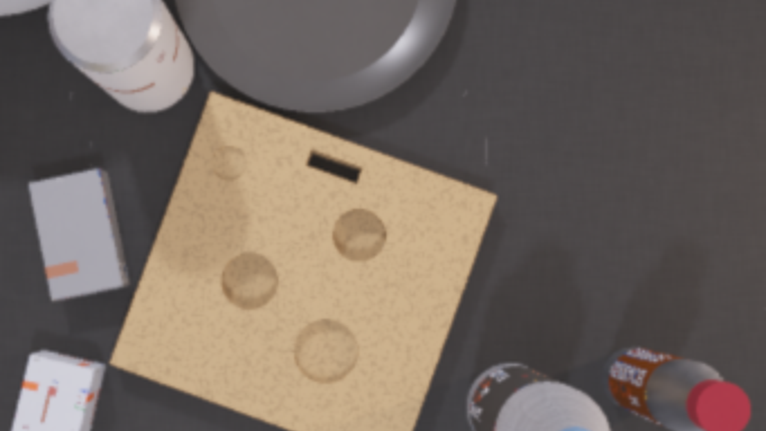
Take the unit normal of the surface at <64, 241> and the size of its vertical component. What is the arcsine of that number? Around 90 degrees.
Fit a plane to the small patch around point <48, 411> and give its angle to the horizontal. Around 0 degrees.
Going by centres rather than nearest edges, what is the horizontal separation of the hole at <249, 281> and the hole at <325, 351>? Around 7 cm.
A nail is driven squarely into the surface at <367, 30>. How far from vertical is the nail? Around 0 degrees.
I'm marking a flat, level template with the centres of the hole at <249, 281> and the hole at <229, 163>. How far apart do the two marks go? Around 8 cm.
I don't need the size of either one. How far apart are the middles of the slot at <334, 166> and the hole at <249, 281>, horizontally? Around 10 cm.
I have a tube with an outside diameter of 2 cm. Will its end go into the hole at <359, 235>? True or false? True.
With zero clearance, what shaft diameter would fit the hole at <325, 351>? Around 5 cm.
